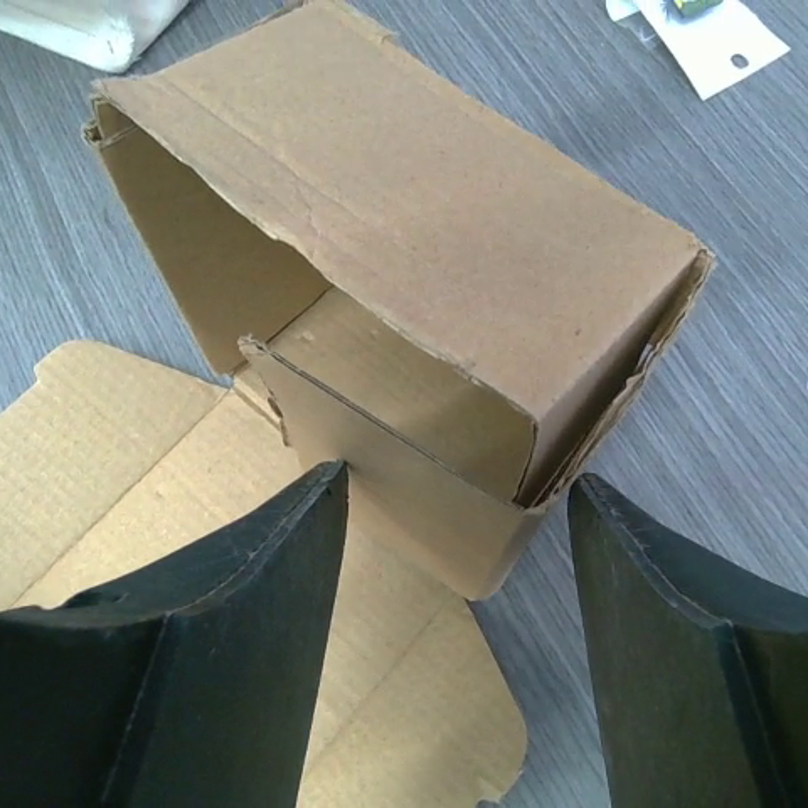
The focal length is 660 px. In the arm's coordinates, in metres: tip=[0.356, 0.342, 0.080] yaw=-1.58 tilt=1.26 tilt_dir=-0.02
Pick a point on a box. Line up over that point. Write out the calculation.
Box: pixel (416, 221)
Going straight down, the gripper lands at: (454, 482)
Error right in the image ≈ -0.008 m
Error up in the image ≈ 0.034 m
Image right, in the arm's axes = (cos(yaw), sin(yaw)) = (cos(-1.58), sin(-1.58)) = (-0.009, -1.000)
Image up, in the arm's axes = (-sin(yaw), cos(yaw)) = (1.000, -0.009)
Move = error right · image right + error up · image up = -0.008 · (-0.009, -1.000) + 0.034 · (1.000, -0.009) = (0.034, 0.008) m
Goal = tip + move = (0.356, 0.342) + (0.034, 0.008) = (0.390, 0.350) m
Distance to move = √(0.034² + 0.008²) = 0.035 m
Lined up before moving (within 0.02 m)? 0.035 ≥ 0.02, so no
